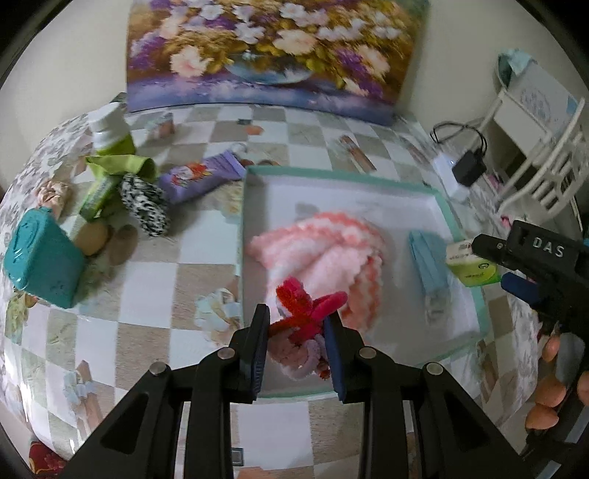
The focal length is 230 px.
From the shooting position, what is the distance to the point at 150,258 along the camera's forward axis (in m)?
0.203

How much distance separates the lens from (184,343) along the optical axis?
17.4 centimetres

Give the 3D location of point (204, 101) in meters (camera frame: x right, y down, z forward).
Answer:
(-0.179, -0.305, 0.353)

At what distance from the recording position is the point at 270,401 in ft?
0.533

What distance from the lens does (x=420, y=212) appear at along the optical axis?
30.0 cm

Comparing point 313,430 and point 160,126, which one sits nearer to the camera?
point 313,430

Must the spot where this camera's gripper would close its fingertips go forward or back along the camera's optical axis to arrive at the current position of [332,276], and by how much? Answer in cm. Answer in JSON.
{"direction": "forward", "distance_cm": 6.2}

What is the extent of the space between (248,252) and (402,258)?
0.589ft

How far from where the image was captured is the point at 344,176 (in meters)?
0.269

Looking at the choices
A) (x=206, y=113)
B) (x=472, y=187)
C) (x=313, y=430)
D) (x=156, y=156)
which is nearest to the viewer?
(x=313, y=430)

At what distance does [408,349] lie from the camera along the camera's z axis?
20.2 cm

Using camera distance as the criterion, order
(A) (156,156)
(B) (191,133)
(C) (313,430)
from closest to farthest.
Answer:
(C) (313,430) < (A) (156,156) < (B) (191,133)

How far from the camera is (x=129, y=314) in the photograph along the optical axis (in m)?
0.172

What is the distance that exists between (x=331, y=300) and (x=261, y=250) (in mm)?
111

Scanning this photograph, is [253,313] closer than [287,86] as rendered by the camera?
Yes

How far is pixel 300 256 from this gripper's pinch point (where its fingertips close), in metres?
0.067

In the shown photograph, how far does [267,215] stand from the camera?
24.6 centimetres

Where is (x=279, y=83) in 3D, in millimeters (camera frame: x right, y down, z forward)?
(-28, -328, 348)

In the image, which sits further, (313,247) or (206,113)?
(206,113)

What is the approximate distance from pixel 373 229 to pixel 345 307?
76 millimetres

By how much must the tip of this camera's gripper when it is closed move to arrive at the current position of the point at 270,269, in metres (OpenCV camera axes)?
(-0.021, -0.020, 0.076)

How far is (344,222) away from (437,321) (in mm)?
170

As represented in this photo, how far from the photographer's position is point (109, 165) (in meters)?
0.187

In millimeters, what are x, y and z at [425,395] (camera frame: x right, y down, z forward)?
(46, 49, 57)

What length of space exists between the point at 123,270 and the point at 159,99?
375 mm

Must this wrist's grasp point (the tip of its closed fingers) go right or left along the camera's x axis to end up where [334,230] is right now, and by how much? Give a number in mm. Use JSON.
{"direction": "right", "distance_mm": 35}

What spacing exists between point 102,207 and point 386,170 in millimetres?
418
